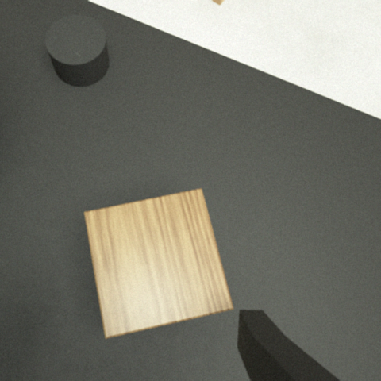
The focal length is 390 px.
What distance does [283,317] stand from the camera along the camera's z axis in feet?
0.641

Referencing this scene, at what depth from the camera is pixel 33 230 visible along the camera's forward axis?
0.194m

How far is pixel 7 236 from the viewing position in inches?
7.55

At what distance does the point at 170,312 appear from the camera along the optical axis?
5.64 inches

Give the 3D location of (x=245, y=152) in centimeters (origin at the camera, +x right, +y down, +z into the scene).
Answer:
(3.0, -2.1, 22.1)

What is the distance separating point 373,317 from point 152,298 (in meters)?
0.120

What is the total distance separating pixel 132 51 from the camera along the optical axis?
0.769 feet

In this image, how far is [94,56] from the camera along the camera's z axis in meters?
0.206

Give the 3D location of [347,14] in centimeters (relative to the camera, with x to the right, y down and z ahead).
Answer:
(10.1, -11.4, 26.2)

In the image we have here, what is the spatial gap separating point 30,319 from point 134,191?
0.268ft

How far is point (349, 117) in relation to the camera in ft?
0.772

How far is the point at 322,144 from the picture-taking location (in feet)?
0.747

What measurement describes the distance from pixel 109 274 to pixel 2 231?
0.082 meters
